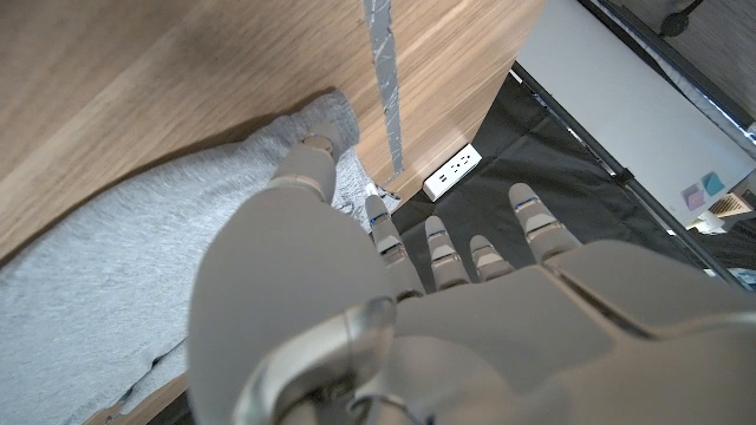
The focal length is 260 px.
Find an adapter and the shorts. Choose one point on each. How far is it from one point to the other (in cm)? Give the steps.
Adapter: pixel (455, 174), depth ≈ 63.2 cm
Shorts: pixel (118, 278), depth ≈ 16.7 cm
Gap across the image ≈ 38.0 cm
Depth gap = 63.2 - 16.7 = 46.5 cm
Straight-line distance = √(gap across the image² + depth gap²) = √(38.0² + 46.5²) = 60.1 cm
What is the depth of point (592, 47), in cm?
135.9
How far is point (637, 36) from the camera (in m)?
1.264
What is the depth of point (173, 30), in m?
0.101
